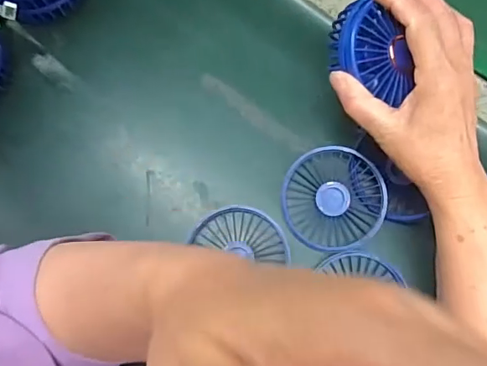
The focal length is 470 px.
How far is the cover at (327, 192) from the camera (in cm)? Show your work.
Edges: (281, 198), (387, 198)
Physical span ≈ 9.3 cm
Apparent span = 387 - 281 = 106 px
Depth = focal length · physical span / apparent span = 470 · 9.3 / 106 = 41.2 cm
